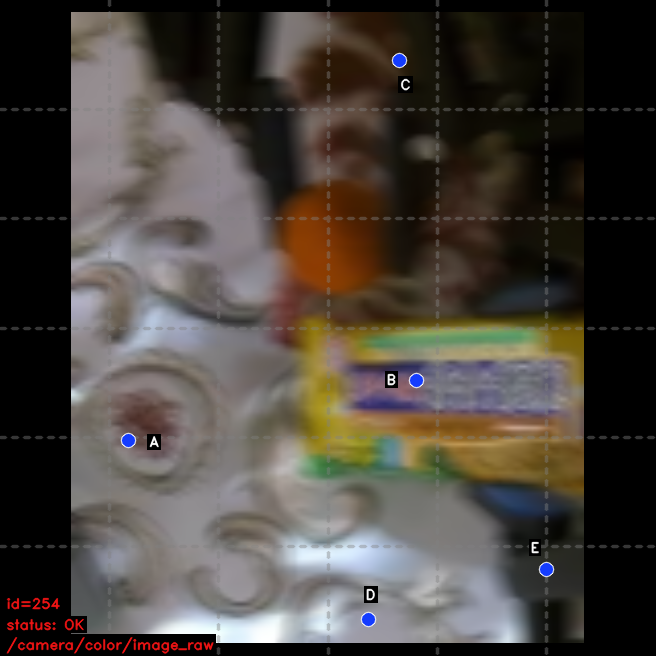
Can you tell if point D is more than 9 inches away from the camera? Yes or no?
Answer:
no
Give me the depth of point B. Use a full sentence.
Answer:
The range from the camera to point B is 6.2 inches.
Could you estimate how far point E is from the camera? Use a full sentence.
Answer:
The image puts point E at a depth of 3.0 inches.
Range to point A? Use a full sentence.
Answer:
The distance between the lens and point A is 8.7 inches.
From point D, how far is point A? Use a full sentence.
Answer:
A straight line from point D to point A would be 5.1 inches long.
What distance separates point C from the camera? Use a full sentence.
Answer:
The camera's distance to point C comes out to 6.5 inches.
